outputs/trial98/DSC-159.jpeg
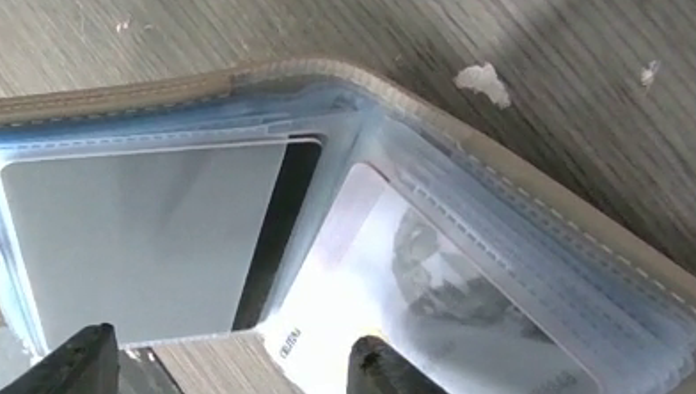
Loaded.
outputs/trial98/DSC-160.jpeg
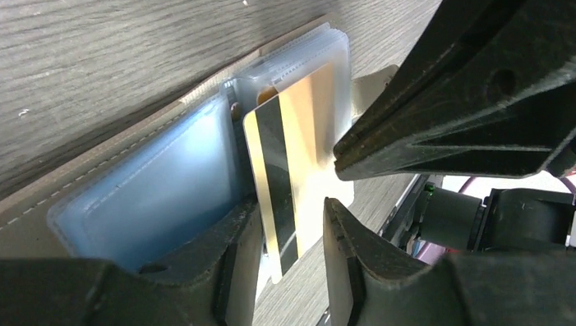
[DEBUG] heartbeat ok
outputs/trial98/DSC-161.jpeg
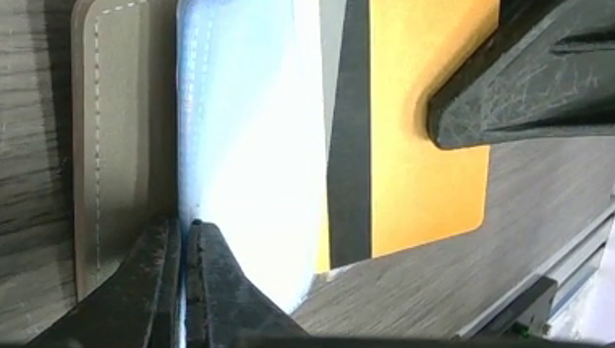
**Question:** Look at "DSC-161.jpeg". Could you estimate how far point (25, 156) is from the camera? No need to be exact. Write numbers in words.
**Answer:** Five inches.

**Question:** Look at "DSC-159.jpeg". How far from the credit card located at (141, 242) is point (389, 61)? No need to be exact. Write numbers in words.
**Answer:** Two inches.

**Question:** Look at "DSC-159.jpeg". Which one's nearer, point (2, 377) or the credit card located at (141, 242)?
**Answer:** The credit card located at (141, 242).

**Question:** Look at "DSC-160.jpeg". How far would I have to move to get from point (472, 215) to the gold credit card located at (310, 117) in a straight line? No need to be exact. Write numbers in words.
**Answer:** Eleven inches.

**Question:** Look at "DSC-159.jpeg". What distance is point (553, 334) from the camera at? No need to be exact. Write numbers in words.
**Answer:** Six inches.

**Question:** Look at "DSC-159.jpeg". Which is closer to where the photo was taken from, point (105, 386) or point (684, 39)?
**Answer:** Point (684, 39).

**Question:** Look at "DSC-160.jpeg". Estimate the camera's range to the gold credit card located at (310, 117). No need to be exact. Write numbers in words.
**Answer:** Six inches.

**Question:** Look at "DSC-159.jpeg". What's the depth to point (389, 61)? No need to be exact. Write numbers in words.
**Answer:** Six inches.

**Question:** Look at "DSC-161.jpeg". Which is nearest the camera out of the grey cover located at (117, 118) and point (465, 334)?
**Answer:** The grey cover located at (117, 118).

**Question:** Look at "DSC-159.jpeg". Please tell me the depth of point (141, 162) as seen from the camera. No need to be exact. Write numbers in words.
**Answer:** Five inches.

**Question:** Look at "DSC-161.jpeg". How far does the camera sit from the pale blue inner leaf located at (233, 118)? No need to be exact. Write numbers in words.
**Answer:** Six inches.

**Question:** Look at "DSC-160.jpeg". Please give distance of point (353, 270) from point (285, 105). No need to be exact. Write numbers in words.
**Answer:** Three inches.

